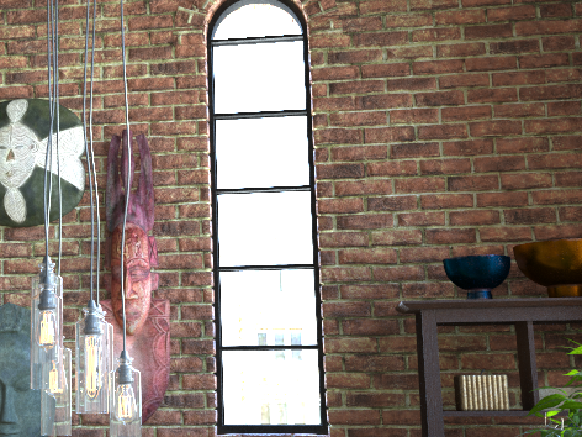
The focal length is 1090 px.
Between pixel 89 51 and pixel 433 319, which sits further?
pixel 89 51

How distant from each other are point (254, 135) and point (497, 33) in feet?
3.29

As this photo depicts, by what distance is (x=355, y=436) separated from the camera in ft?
13.5

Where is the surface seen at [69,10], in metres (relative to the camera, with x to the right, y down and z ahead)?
(-0.91, -0.86, 4.40)

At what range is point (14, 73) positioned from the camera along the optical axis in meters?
4.36

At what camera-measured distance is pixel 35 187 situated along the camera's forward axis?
4166mm

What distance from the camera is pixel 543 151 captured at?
4.28 m

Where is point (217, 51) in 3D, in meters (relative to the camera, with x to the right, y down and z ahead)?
(-0.30, -0.69, 4.50)

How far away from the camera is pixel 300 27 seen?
4.51 m

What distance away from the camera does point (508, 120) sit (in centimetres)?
430

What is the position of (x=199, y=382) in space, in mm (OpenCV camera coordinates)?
(-348, 619, 4167)

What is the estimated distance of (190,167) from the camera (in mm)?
4293

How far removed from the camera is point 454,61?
4.34 meters

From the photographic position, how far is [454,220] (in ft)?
13.9

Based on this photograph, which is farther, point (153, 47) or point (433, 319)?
point (153, 47)

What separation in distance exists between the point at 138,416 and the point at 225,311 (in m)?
1.68

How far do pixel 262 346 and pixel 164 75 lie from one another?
1.14 meters

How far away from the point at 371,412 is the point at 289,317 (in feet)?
1.56

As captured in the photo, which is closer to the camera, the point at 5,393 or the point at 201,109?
the point at 5,393

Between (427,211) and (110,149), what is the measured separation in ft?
4.04

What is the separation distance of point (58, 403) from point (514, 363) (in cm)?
199
